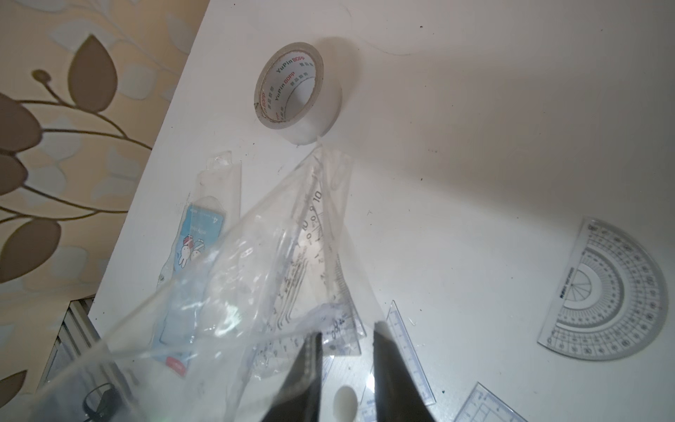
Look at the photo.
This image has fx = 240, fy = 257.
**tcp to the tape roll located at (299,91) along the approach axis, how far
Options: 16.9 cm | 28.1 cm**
28.1 cm

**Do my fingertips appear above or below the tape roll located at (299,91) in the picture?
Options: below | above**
below

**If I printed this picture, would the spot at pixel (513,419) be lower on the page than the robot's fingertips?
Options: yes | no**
yes

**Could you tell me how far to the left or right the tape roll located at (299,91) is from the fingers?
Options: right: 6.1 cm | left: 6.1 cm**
left: 6.1 cm

